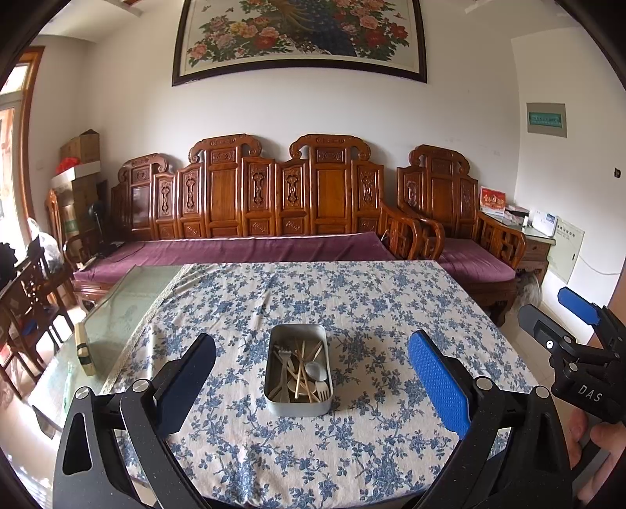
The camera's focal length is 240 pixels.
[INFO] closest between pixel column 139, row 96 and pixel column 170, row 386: pixel column 170, row 386
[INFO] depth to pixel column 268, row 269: 88.3 centimetres
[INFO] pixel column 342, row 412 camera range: 38.7 centimetres
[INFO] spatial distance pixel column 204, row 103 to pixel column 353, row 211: 128.7 centimetres
